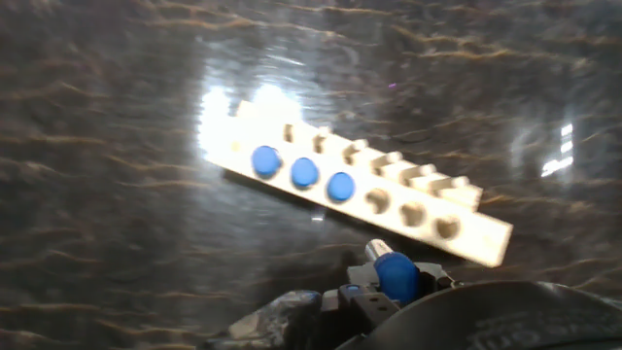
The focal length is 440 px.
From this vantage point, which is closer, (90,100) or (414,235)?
(414,235)

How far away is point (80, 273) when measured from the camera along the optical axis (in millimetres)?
393

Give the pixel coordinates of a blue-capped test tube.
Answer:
[395,274]

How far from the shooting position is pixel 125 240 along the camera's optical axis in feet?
1.303

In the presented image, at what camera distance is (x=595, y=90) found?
17.58 inches

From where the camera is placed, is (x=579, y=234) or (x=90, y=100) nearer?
(x=90, y=100)

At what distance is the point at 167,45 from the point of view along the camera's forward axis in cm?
40.4

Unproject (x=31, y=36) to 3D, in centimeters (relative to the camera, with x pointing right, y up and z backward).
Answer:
(-25.4, 12.5, -39.1)

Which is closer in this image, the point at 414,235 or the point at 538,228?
the point at 414,235

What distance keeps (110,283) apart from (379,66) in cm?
31.9

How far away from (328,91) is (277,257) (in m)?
0.163

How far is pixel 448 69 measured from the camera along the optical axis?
43.2cm

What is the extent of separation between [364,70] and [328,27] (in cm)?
5.4

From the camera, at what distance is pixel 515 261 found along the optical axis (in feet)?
1.414

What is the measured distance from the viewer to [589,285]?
436 mm

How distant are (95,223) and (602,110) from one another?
1.642ft

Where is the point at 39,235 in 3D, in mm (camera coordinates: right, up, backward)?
(-246, -51, -390)

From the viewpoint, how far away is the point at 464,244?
13.45 inches
